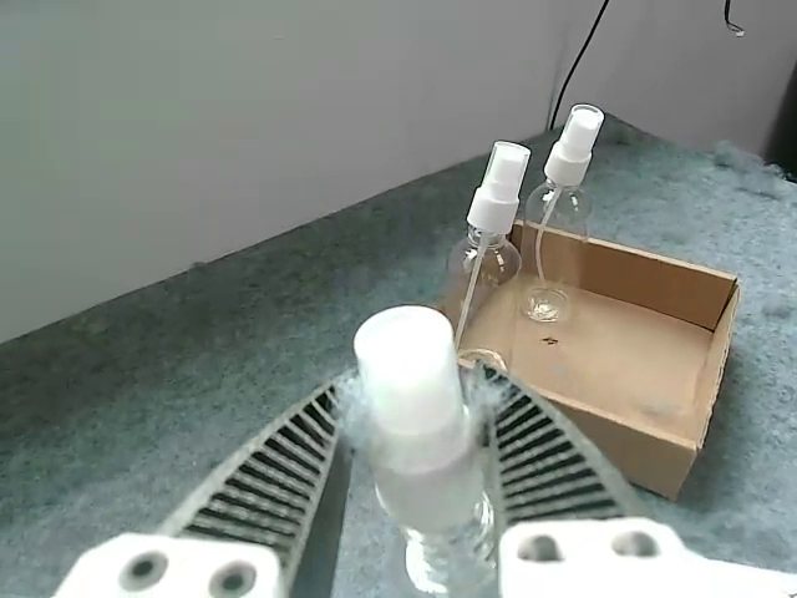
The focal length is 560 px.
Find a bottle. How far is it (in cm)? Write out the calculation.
Location: (557, 206)
Endpoints: (526, 208), (587, 216)
Apparent size = √((587 − 526)² + (216 − 208)²) = 62 px
Physical size ≈ 3.8 cm
Distance from the camera = focal length × physical size / apparent size = 560 × 3.8 / 62 = 34.3 cm
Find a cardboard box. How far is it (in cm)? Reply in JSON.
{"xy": [631, 366], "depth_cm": 35.7}
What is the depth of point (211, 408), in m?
0.343
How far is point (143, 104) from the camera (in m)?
0.376
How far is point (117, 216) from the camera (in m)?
0.402
